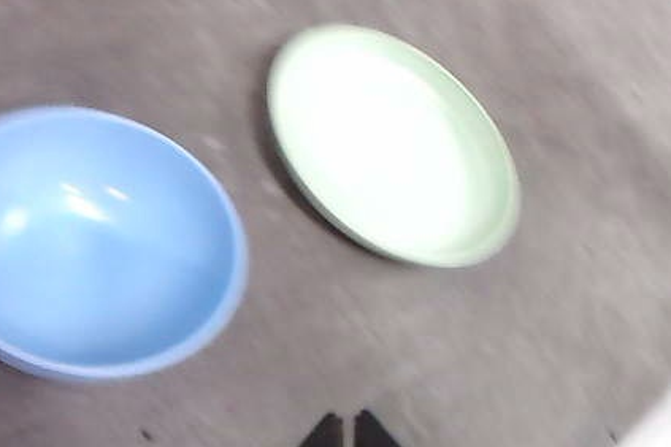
> Which side is the blue bowl at pixel (x=81, y=244) on compared to the green plate at pixel (x=389, y=145) in the image, right or left?
Left
> To get the blue bowl at pixel (x=81, y=244) onto the green plate at pixel (x=389, y=145), is the required image direction down or up?
Up
